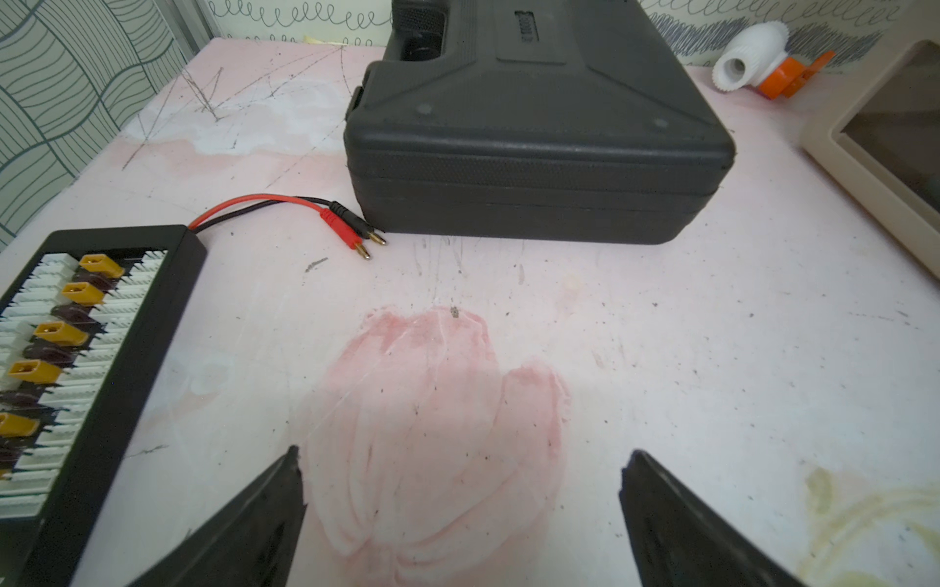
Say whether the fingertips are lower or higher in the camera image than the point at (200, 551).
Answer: Higher
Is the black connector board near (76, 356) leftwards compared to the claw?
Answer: Yes
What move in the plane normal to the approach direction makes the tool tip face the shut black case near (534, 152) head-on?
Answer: 3.2 cm right, 7.1 cm up
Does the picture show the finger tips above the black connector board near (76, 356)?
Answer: No
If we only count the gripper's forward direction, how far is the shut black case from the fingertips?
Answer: 9.6 cm
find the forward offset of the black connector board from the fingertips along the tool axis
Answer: 4.5 cm
